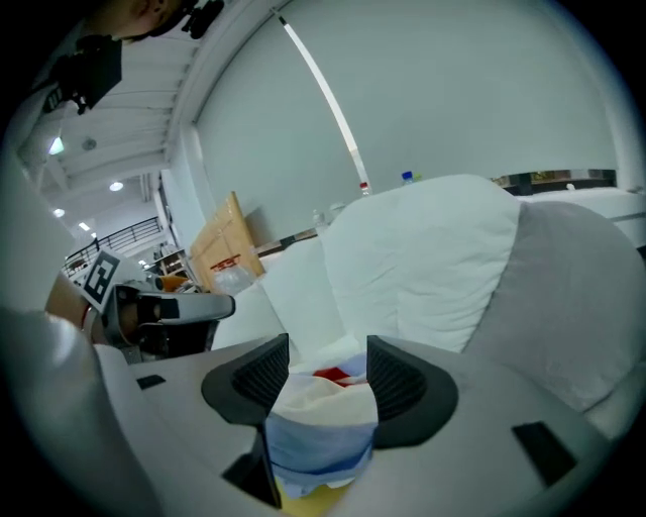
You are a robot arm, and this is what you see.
### Is the spot at (202, 213) less than 800mm out from the lens? (yes/no)
no

### Is the spot at (326, 213) less than 480mm out from the lens? (yes/no)
no

### Is the spot at (405, 284) less than 450mm out from the lens? (yes/no)
yes

### Is the spot at (198, 280) less than 1500mm out from the lens? (yes/no)
no

### Is the spot at (248, 203) less than 740mm out from the lens? (yes/no)
no

### Is the spot at (298, 295) less than 800mm out from the lens? (yes/no)
yes

### From the camera, how far is the spot at (296, 308)?
The camera is 410mm from the spot at (296, 308).

